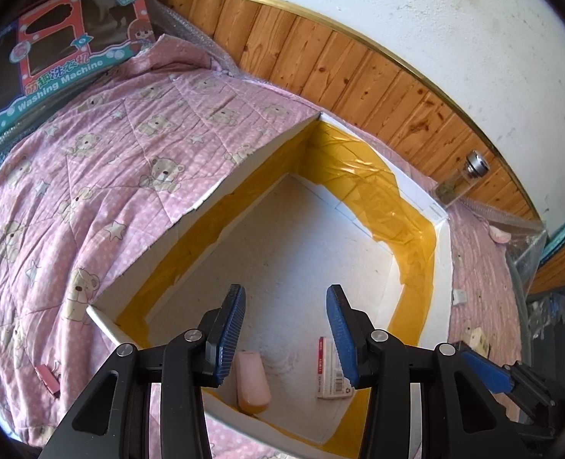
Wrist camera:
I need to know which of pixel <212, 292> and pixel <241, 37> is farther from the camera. Pixel <241, 37>
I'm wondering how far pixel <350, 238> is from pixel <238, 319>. 26.8 cm
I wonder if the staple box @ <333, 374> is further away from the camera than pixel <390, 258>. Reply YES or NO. NO
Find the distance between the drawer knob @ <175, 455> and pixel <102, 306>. The camera can't see the drawer knob from here.
